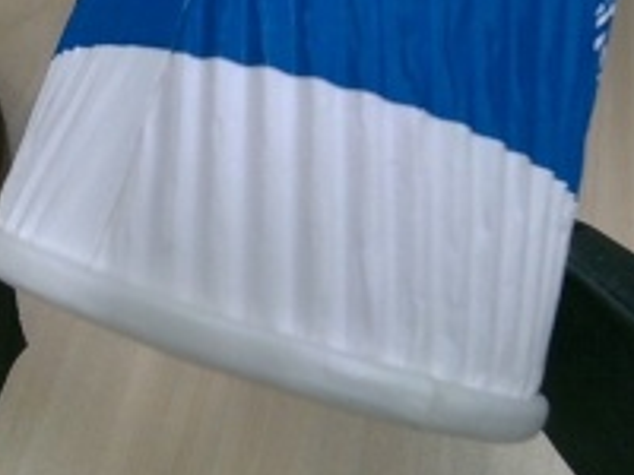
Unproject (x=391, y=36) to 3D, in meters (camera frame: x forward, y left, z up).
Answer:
(0.074, -0.007, 0.021)

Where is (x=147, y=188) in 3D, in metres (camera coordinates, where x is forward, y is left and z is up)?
(0.069, 0.018, 0.005)

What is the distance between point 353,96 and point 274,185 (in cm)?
1.2

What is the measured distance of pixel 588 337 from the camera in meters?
0.08

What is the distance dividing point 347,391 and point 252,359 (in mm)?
10

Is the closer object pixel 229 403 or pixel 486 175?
pixel 486 175

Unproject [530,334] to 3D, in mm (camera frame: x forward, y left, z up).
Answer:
(71, -20, -9)

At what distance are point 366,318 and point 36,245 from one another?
34 mm

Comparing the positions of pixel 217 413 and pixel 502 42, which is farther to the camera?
pixel 217 413

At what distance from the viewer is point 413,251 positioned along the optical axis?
0.07 meters

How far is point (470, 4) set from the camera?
0.251 feet

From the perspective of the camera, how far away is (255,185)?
0.231ft

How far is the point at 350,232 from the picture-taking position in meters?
0.07

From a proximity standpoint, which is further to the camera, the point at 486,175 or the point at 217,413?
the point at 217,413

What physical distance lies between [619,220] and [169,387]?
0.490 ft

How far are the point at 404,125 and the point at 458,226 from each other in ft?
0.04

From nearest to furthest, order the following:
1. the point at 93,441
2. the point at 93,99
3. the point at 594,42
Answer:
the point at 93,99 → the point at 594,42 → the point at 93,441

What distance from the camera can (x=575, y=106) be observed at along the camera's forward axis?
83mm

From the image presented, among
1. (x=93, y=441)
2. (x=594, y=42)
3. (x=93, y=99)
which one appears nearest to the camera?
(x=93, y=99)

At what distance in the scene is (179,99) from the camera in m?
0.07

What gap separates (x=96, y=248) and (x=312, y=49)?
31mm

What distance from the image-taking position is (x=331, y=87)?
72 mm

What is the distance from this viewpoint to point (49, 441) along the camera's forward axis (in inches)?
6.50
